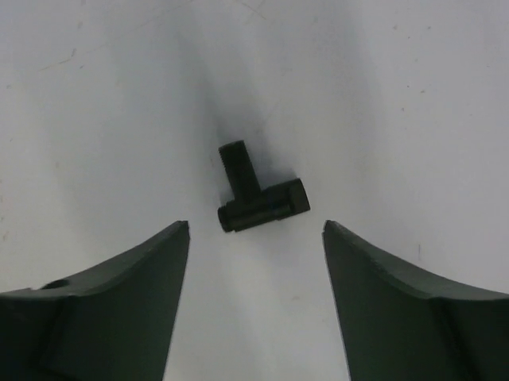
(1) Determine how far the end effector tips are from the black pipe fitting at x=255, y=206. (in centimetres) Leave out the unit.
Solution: 6.4
